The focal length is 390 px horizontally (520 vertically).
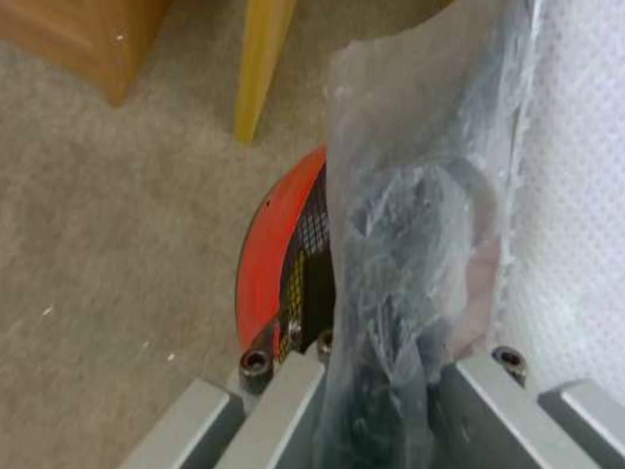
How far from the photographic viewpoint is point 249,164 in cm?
49.8

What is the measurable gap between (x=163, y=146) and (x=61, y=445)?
0.862 feet

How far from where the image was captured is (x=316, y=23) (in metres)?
0.615

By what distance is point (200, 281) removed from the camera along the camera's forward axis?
0.430m

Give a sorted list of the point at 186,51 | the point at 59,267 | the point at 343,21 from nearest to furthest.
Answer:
the point at 59,267, the point at 186,51, the point at 343,21

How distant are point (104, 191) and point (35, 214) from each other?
0.223 feet

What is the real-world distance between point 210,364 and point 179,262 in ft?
0.300

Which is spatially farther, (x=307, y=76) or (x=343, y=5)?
(x=343, y=5)

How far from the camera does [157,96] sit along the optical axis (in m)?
0.498

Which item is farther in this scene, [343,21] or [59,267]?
[343,21]

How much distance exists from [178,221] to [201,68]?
18.0 centimetres

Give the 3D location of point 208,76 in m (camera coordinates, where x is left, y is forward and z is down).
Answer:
(0.141, 0.530, -0.161)

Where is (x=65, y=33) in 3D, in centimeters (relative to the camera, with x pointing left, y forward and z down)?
(26.3, 41.4, -16.0)

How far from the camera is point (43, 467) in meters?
0.336

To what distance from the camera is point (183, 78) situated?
1.700 ft

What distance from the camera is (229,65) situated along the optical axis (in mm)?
546

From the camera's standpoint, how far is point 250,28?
38.6 cm

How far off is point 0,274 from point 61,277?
53mm

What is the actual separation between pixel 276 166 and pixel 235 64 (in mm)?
133

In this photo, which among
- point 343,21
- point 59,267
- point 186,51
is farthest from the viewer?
point 343,21

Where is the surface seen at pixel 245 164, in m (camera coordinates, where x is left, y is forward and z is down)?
(0.086, 0.497, -0.067)

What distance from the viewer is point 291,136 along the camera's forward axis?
53.1 cm

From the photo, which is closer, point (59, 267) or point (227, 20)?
point (59, 267)
